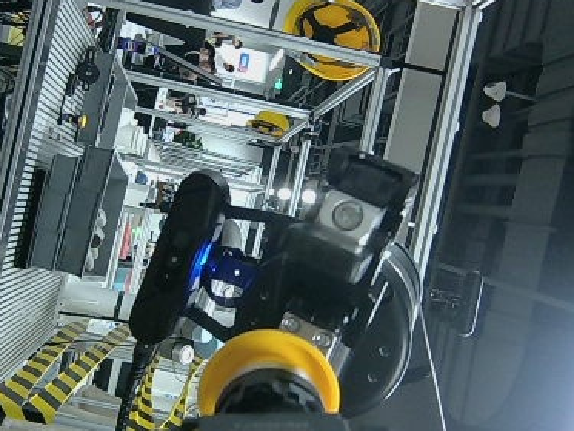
**Question:** Guess how far the cap @ (270, 373) is from the lens. Tell me briefly.
**Answer:** Approximately 0.188 m.

**Question:** Guess how far point (336, 203) is from the lens. Tell me briefly.
**Answer:** Approximately 0.224 m.

**Question:** Guess how far point (71, 82) is from the lens. Tell me briefly.
**Answer:** Approximately 2.178 m.

**Question:** Guess how far point (190, 317) is from the lens. Tell me briefly.
**Answer:** Approximately 0.347 m.

**Question:** Guess how far point (74, 222) is from the lens. Tell me briefly.
**Answer:** Approximately 2.124 m.

